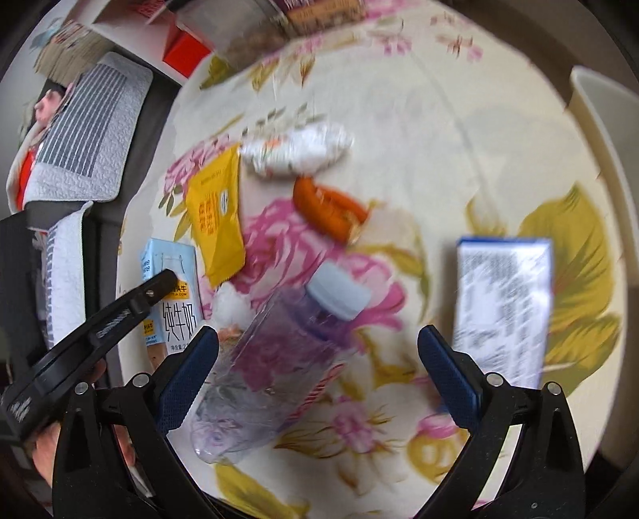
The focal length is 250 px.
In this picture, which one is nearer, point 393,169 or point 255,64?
point 393,169

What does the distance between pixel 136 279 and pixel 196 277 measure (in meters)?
0.160

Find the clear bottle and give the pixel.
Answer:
[280,360]

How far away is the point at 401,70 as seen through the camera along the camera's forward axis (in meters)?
0.157

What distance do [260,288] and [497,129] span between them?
0.213 meters

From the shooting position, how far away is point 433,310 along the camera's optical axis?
0.130 meters

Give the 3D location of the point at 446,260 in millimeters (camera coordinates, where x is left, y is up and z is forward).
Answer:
(-74, 0, 131)

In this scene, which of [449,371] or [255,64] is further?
[255,64]

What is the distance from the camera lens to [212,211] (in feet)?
0.676

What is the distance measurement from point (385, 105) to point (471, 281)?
0.143 m

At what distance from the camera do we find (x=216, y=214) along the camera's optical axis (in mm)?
204

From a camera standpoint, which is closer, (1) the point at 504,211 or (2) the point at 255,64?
(1) the point at 504,211

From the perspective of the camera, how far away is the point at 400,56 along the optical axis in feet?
0.517

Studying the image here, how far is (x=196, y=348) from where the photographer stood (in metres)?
0.085

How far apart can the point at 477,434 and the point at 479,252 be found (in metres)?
0.093

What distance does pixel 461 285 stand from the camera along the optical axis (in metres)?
0.111

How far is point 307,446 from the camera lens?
14.5 centimetres

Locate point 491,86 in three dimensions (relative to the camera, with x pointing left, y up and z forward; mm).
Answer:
(-138, 140, 123)
